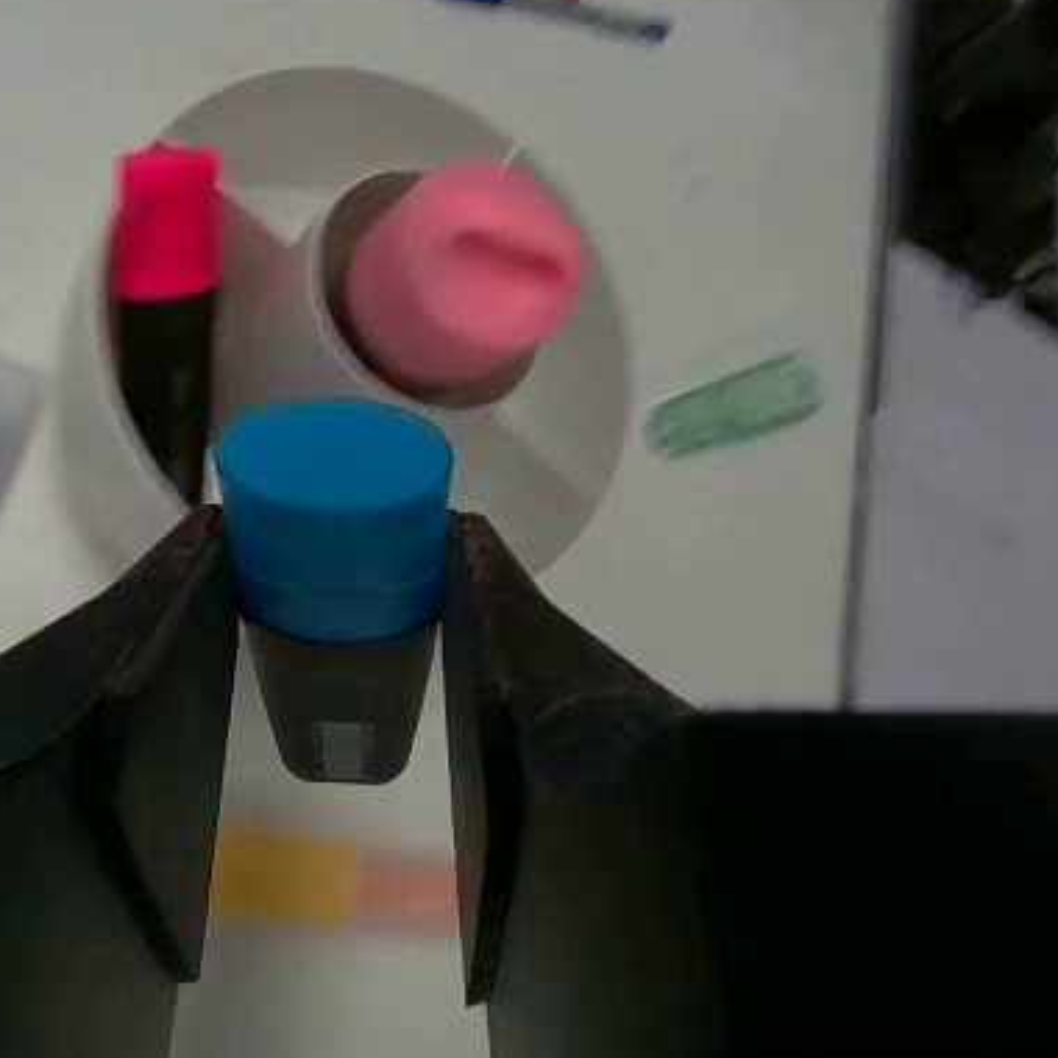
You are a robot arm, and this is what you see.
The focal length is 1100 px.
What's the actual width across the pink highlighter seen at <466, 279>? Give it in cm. 5.1
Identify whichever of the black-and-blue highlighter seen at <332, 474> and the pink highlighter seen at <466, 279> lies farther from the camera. pink highlighter
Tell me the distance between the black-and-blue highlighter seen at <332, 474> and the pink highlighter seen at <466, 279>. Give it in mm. 101
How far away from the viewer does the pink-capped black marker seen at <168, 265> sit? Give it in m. 0.247
